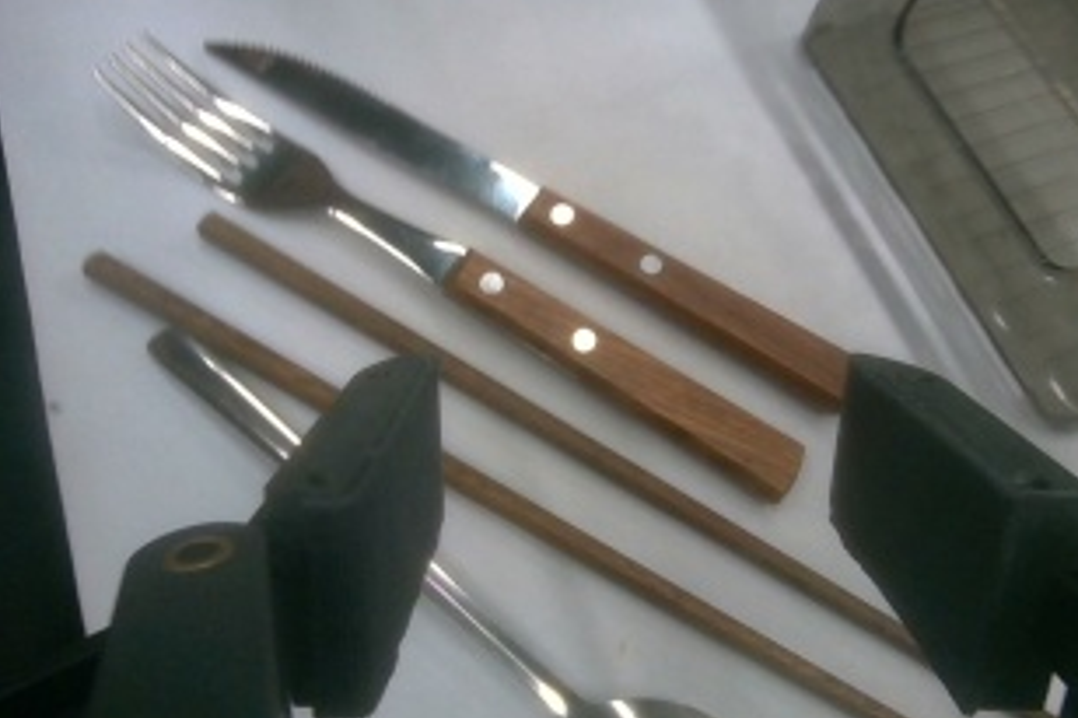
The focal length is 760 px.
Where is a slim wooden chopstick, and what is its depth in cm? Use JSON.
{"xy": [239, 344], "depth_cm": 18.6}
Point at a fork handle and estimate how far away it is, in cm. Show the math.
Position in the image: (754, 450)
Endpoints: (451, 272), (793, 478)
Size in the image = sqrt((793 - 451)**2 + (478 - 272)**2) = 399 px
Actual size ~ 9.8 cm
Distance = focal length * actual size / size in the image = 760 * 9.8 / 399 = 18.7 cm
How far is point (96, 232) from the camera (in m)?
0.194
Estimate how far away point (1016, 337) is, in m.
0.204
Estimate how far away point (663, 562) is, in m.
0.181
